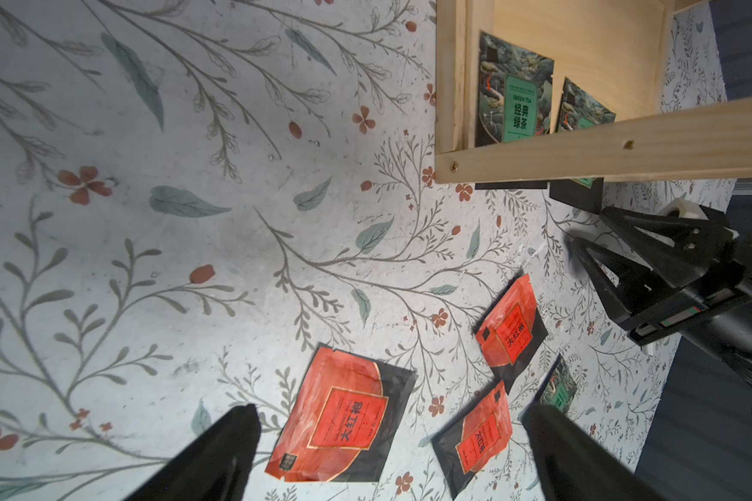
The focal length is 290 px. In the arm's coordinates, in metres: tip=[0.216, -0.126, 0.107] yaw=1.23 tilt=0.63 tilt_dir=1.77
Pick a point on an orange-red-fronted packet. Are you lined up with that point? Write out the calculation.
Orange-red-fronted packet: at (334, 442)
Spot straight below the gripper: (307, 322)
Gap right in the image ≈ 0.014 m
Gap up in the image ≈ -0.082 m
Image right, in the arm's axes = (cos(yaw), sin(yaw)) = (cos(1.23), sin(1.23)) = (0.334, 0.942)
Image up, in the arm's axes = (-sin(yaw), cos(yaw)) = (-0.942, 0.334)
Move = gap right × image right + gap up × image up = 0.014 × (0.334, 0.942) + (-0.082) × (-0.942, 0.334) = (0.082, -0.014) m
Target = tip + move = (0.216, -0.126) + (0.082, -0.014) = (0.298, -0.140) m
Distance to move = √(0.082² + (-0.014)²) = 0.083 m
Lined up (within 0.02 m)? 0.083 ≥ 0.02, so no
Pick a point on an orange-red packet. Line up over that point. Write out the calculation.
Orange-red packet: at (474, 439)
Spot straight below the gripper: (307, 322)
Gap right in the image ≈ 0.145 m
Gap up in the image ≈ -0.134 m
Image right, in the arm's axes = (cos(yaw), sin(yaw)) = (cos(1.23), sin(1.23)) = (0.334, 0.942)
Image up, in the arm's axes = (-sin(yaw), cos(yaw)) = (-0.942, 0.334)
Move = gap right × image right + gap up × image up = 0.145 × (0.334, 0.942) + (-0.134) × (-0.942, 0.334) = (0.175, 0.092) m
Target = tip + move = (0.216, -0.126) + (0.175, 0.092) = (0.391, -0.034) m
Distance to move = √(0.175² + 0.092²) = 0.198 m
Lined up before the move (within 0.02 m)? 0.198 ≥ 0.02, so no
